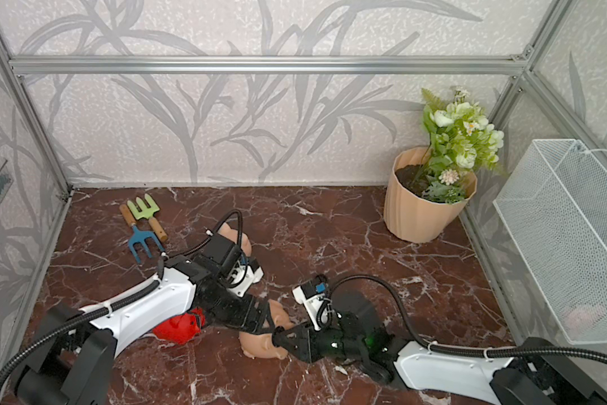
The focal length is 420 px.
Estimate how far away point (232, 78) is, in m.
1.012
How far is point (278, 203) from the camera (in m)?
1.194
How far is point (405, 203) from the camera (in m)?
0.987
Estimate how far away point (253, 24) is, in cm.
91.6
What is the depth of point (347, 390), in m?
0.861
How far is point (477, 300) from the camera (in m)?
0.996
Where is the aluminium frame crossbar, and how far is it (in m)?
(24, 67), 0.949 m
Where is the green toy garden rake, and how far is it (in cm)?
(148, 212), 115.5 cm
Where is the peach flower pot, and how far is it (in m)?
(410, 215), 1.004 m
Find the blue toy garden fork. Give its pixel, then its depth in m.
(137, 236), 1.100 m
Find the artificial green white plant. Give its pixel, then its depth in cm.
(463, 141), 88.9 cm
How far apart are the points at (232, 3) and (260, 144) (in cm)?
38.7
